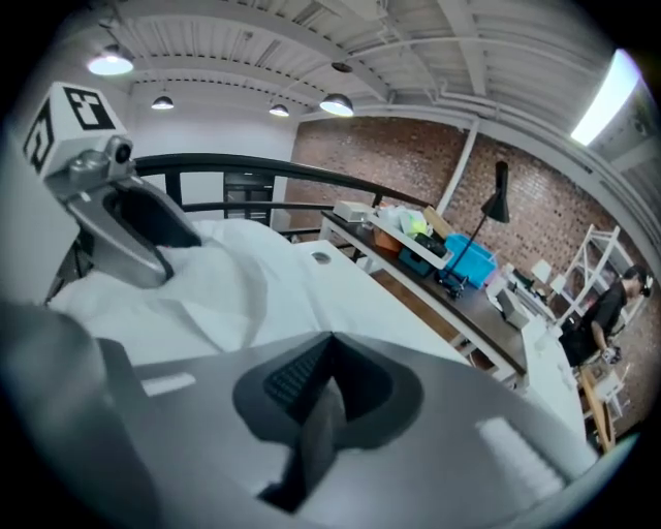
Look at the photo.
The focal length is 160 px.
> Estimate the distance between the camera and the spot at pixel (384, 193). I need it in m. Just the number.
1.30
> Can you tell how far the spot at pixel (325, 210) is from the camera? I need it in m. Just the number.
0.95
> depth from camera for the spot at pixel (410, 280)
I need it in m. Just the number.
0.56
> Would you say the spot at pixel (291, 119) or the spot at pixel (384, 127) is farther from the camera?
spot at pixel (291, 119)
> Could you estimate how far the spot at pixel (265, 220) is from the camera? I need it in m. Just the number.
6.36
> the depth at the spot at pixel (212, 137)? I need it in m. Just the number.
3.32
